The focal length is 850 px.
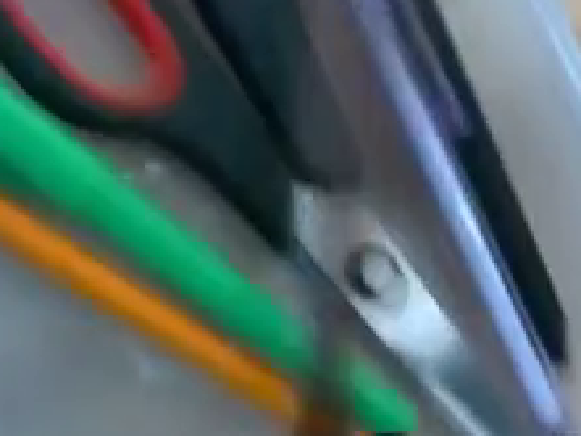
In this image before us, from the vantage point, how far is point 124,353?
0.615 feet

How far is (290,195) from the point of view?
19.2 cm

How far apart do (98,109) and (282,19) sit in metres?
0.045

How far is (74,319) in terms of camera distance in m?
0.186

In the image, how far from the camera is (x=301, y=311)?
191 mm

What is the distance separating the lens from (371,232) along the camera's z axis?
0.199 metres

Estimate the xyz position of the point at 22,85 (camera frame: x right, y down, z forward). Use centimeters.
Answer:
(-5.3, -2.6, 18.3)

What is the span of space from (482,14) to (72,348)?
136mm

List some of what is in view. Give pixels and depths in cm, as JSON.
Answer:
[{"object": "dark pen", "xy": [506, 235], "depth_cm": 20.5}, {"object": "yellow pencil", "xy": [82, 274], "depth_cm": 17.7}, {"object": "green marker", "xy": [59, 143], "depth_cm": 17.7}, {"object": "red-handled scissors", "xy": [130, 17], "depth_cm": 19.0}]

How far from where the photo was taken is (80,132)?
7.38 inches

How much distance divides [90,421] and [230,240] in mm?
49

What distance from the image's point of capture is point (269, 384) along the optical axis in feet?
0.604

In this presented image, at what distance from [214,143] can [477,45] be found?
83 millimetres

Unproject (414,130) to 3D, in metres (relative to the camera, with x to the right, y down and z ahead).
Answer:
(0.030, -0.021, 0.203)

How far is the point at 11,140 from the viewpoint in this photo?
0.172 m
